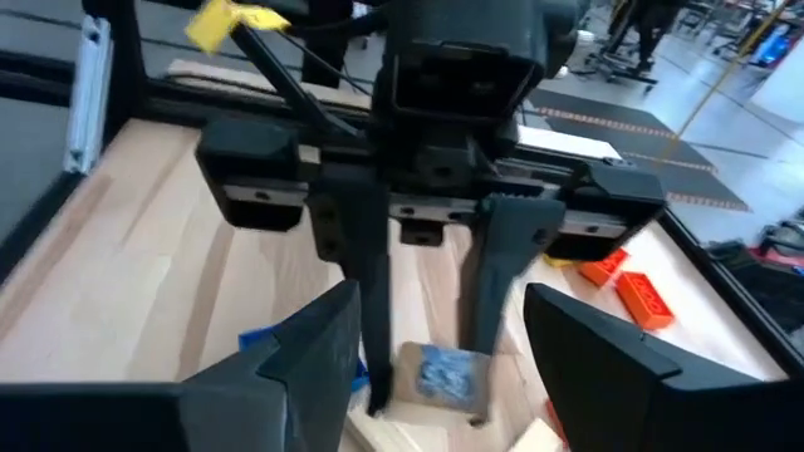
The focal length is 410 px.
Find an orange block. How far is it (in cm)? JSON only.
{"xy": [643, 301], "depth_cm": 43.6}
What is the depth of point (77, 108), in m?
0.394
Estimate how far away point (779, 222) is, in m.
2.674
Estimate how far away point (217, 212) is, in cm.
39.8
